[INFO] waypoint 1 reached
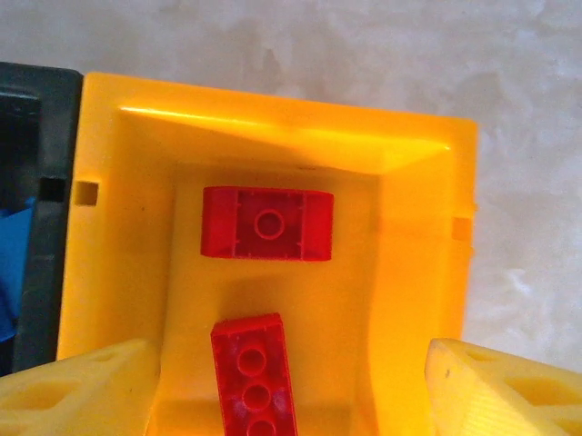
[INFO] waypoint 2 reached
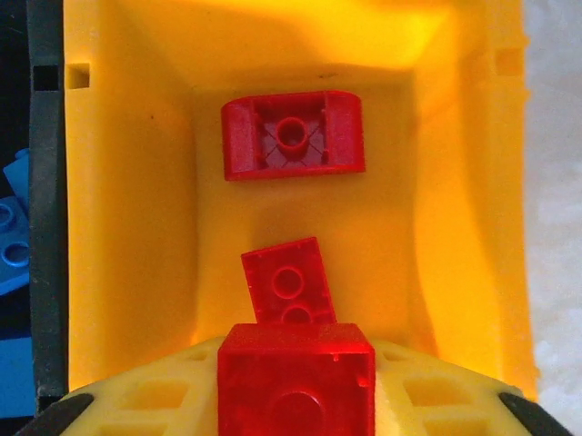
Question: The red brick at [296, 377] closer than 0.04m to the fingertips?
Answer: yep

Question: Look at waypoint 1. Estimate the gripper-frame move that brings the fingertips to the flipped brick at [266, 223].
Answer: 0.011m left, then 0.002m up, then 0.076m forward

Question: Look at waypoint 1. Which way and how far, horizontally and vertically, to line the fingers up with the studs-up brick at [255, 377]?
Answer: 0.016m left, then 0.055m down

